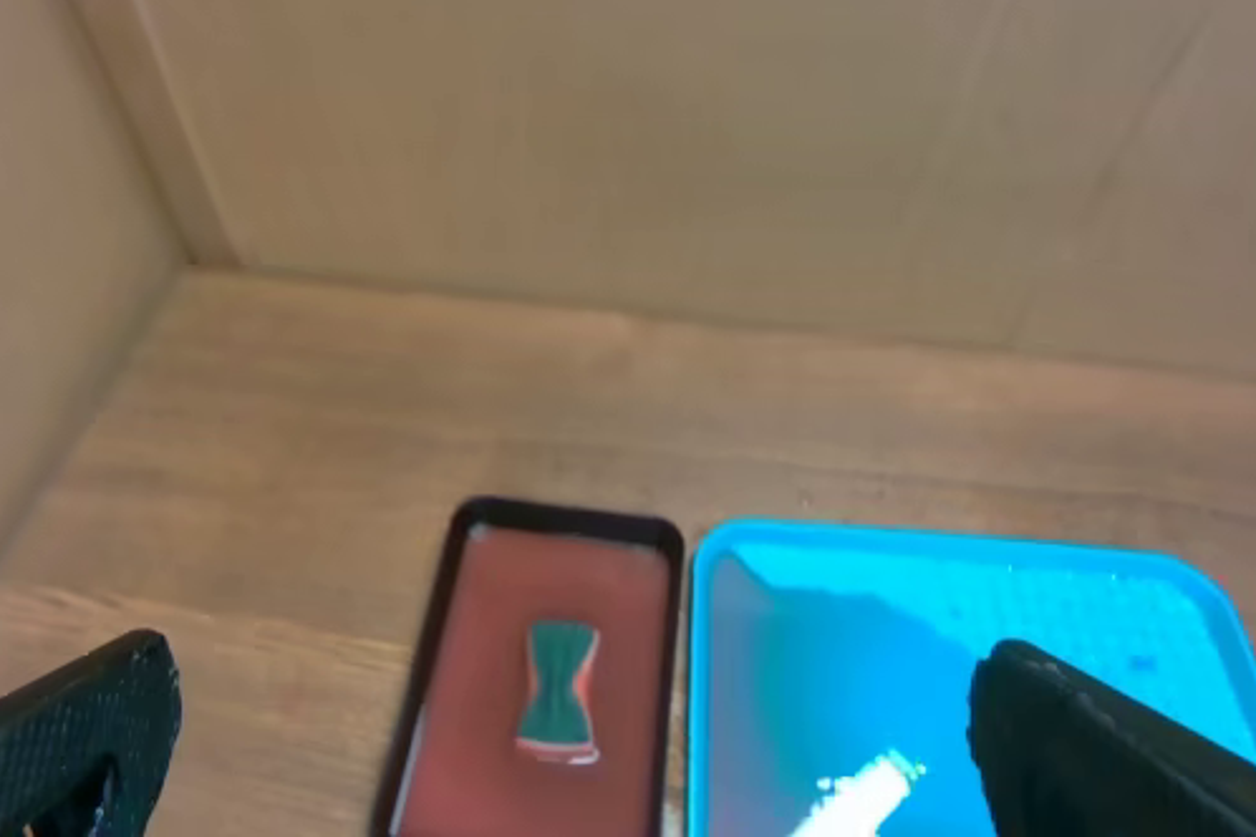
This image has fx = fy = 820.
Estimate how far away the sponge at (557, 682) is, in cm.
56.6
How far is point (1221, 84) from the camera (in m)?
0.596
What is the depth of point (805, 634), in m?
0.635
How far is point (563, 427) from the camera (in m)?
0.767
